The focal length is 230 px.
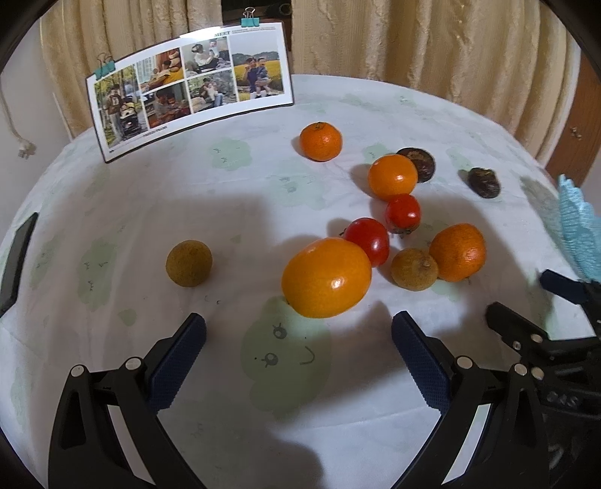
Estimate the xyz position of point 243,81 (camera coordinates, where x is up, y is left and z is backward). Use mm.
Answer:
(231, 76, -253)

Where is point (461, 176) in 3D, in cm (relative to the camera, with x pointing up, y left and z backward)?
(8.2, -18.5, -20.5)

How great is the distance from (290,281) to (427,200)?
0.149 m

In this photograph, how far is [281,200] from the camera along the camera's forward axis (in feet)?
0.562

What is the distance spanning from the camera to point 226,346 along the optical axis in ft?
0.357

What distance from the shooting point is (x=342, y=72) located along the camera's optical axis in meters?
0.498

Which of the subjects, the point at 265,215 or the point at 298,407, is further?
the point at 265,215

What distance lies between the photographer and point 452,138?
0.870ft

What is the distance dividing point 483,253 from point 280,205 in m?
0.143

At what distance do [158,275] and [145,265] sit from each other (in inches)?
0.64

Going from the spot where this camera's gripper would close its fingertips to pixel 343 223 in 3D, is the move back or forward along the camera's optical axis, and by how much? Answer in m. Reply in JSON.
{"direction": "forward", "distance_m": 0.028}

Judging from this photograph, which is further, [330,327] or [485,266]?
[485,266]

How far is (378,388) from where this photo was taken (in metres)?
0.096

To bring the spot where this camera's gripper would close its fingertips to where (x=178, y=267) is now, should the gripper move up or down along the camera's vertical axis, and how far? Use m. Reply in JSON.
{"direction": "up", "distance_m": 0.024}

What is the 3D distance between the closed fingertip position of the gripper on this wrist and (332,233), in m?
0.055

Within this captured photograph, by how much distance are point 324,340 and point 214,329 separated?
0.193 ft

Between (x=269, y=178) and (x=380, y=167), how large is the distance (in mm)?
90

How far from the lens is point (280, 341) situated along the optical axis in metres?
0.111

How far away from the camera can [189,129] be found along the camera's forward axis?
260mm

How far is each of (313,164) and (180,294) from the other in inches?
6.06

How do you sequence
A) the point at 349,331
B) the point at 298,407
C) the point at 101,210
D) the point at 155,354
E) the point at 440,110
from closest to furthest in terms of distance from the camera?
the point at 155,354 < the point at 298,407 < the point at 349,331 < the point at 101,210 < the point at 440,110

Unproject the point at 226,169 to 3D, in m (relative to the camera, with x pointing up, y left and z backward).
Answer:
(0.072, 0.065, -0.196)

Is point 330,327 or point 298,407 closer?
point 298,407

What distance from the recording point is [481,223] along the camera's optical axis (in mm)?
162

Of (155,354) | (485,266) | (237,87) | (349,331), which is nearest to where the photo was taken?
(155,354)

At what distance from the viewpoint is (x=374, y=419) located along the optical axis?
8.6 cm

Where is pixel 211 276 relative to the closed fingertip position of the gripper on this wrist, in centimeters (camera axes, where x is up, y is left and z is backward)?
(1.8, 5.2, -0.2)
